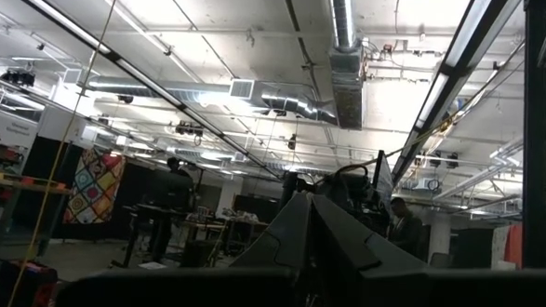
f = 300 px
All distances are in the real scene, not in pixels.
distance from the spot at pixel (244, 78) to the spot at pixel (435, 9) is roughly 2.54 meters
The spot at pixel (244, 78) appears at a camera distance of 4.28 meters.
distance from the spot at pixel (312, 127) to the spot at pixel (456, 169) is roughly 2.54 meters
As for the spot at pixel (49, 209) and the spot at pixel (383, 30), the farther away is the spot at pixel (49, 209).
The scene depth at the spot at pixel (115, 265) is 3.93 meters.
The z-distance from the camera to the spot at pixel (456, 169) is 5.00 meters.
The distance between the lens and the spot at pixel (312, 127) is 5.29 meters.
